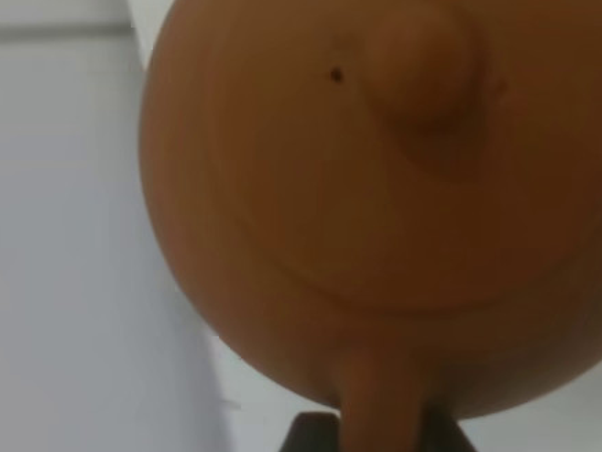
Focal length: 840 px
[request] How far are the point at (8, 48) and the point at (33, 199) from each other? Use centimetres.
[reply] 5.5 centimetres.
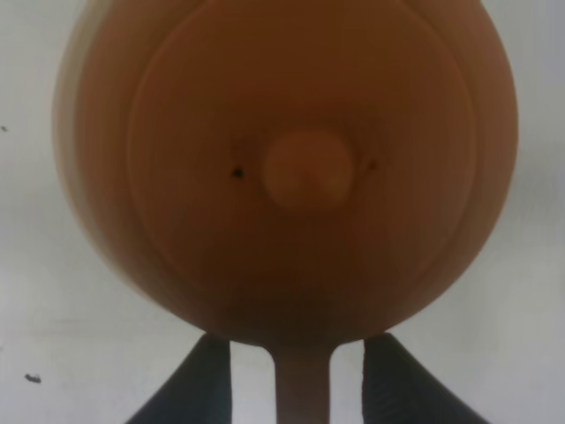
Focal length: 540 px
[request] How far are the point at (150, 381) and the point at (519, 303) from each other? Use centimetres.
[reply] 11.1 centimetres.
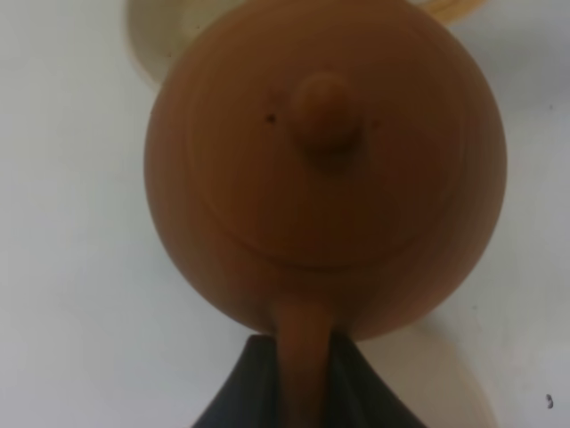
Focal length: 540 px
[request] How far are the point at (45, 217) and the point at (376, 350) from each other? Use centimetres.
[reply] 16.0 centimetres.
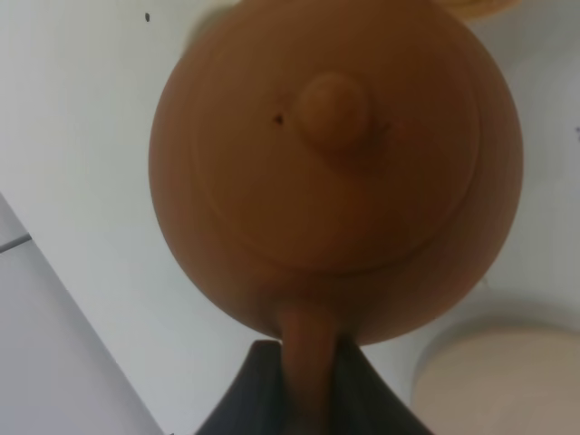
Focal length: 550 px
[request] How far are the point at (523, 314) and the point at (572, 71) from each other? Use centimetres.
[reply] 8.5 centimetres.
